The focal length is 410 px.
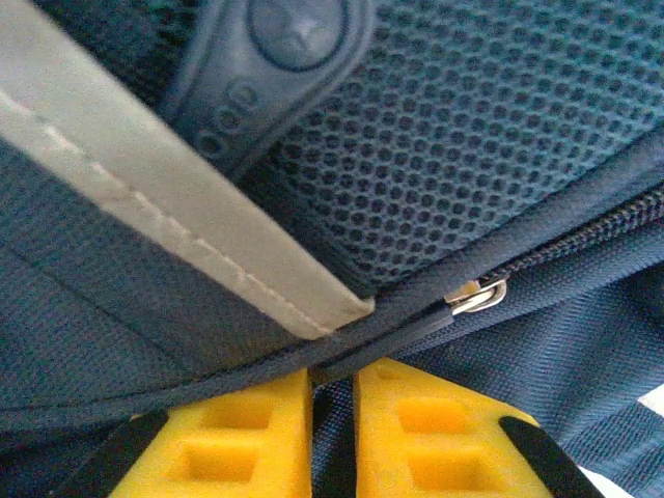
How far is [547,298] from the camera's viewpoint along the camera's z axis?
7.7 cm

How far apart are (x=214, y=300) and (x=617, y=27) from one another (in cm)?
6.3

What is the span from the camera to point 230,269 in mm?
55

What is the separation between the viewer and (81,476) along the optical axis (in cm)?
5.1

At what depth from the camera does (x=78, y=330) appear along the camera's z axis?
6.6 centimetres

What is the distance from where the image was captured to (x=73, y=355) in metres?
0.068

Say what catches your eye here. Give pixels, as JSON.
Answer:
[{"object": "zip", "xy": [581, 233]}]

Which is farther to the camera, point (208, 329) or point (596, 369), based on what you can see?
point (596, 369)

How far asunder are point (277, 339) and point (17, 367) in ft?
0.152

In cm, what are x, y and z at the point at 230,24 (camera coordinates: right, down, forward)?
(-1.1, -2.5, 4.5)

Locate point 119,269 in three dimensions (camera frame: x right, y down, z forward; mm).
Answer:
(-31, 3, 59)

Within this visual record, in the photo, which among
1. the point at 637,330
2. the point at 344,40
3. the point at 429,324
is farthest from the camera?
the point at 637,330

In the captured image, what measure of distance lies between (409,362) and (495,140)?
0.186ft

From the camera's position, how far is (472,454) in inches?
2.28

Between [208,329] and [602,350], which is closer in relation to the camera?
[208,329]

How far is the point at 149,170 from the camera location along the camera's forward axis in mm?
49

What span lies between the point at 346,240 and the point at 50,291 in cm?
4.7

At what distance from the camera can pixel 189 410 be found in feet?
0.217
